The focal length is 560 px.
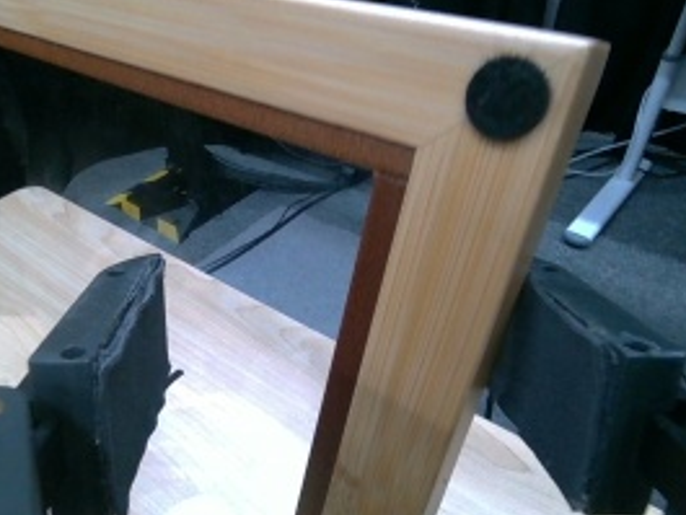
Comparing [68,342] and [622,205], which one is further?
[622,205]

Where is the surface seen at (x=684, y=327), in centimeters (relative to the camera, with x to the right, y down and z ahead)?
(73.7, 15.2, 131.7)

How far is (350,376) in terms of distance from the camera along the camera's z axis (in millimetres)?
94

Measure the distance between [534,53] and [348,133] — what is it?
2.7cm

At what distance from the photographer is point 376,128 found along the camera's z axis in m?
0.082

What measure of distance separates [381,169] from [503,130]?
1.7cm

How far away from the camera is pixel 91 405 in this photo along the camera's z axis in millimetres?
65

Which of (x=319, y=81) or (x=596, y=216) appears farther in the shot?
(x=596, y=216)

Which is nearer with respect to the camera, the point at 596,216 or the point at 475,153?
the point at 475,153

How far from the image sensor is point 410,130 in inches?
3.12

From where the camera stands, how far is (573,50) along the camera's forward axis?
0.228 ft

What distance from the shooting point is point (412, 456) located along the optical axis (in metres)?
0.092

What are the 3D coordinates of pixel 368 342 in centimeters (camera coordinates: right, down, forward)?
(0.4, 1.4, 9.1)

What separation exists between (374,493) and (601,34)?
195.1 centimetres

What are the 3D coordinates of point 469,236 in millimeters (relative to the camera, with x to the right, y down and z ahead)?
(17, -3, 80)

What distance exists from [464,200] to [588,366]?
26 millimetres

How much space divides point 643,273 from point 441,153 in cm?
154.9

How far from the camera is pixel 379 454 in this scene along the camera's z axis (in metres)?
0.095

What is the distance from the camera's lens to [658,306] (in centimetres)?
136.7

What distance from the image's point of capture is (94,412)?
0.213 ft

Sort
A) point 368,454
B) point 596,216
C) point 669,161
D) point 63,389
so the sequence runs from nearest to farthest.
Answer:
point 63,389 < point 368,454 < point 596,216 < point 669,161

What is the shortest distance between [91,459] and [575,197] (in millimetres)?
1779

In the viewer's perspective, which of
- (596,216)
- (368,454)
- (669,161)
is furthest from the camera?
(669,161)
